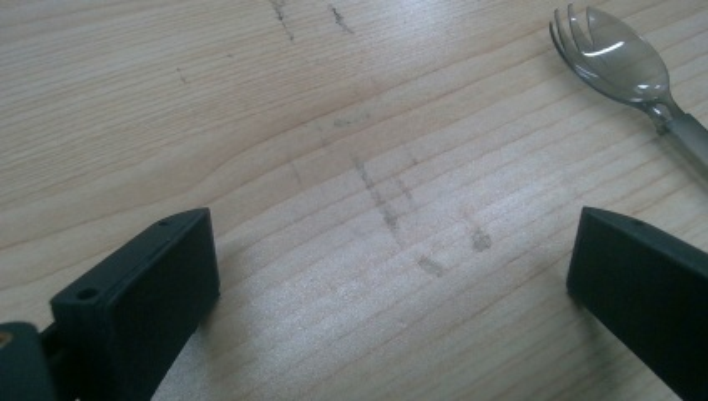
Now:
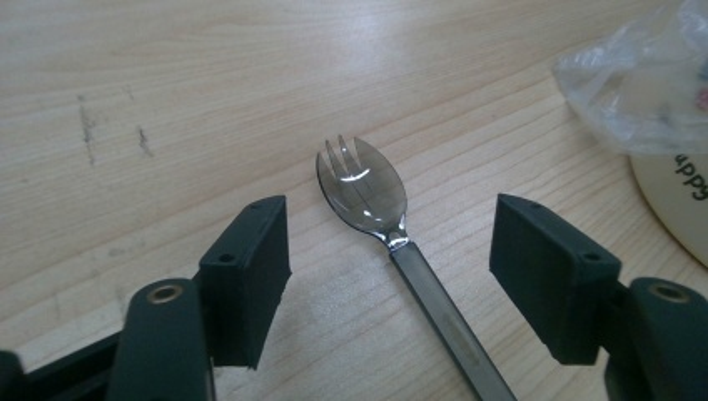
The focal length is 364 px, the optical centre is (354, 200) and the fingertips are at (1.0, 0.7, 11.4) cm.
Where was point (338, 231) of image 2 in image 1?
[581, 107]
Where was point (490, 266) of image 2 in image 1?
out of view
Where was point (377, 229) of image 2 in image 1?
[639, 100]
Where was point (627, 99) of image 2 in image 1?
out of view
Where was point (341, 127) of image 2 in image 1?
[552, 5]
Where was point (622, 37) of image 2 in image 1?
out of view
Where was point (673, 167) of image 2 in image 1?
out of view
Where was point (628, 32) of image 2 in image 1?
out of view
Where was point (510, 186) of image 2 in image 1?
out of view
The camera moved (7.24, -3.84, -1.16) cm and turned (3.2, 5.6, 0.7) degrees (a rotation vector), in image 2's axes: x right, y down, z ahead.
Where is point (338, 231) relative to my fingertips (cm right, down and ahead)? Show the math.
Match in image 1: (581, 107)
Lens distortion: small
With the camera's turn undone = (581, 107) rotated by (-3.2, -5.6, -0.7) degrees = (531, 130)
Parallax in x = 531 − 338 = 193 px
Pixels from centre = 531 − 354 = 177 px
Depth = (focal length × move right − pixels from centre × move ahead) / parallax = (364 × 7.24 − 177 × (-1.16)) / 193 = (2635.36 − (-205.32)) / 193 = 2840.68 / 193 = 14.7 cm
Right of the camera = (x − centre x) × depth / focal length = (338 − 354) × 14.7 / 364 = -0.6 cm
Down from the camera = (y − centre y) × depth / focal length = (231 − 200) × 14.7 / 364 = 1.3 cm
Offset = (right, down, depth) − fingertips = (-0.6, 1.3, 14.7) − (1.0, 0.7, 11.4) = (-1.6, 0.6, 3.3) cm
Is that point where the fingertips would close? no
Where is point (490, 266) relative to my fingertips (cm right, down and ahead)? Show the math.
Match in image 1: out of view, so can't triangulate
Estimated depth ≈ 11.4 cm
Right of the camera = (x − centre x) × depth / focal length = (490 − 354) × 11.4 / 364 = 4.3 cm
Down from the camera = (y − centre y) × depth / focal length = (266 − 200) × 11.4 / 364 = 2.1 cm
Offset = (right, down, depth) − fingertips = (4.3, 2.1, 11.4) − (1.0, 0.7, 11.4) = (3.3, 1.4, 0.0) cm
Is that point where the fingertips would close? maybe
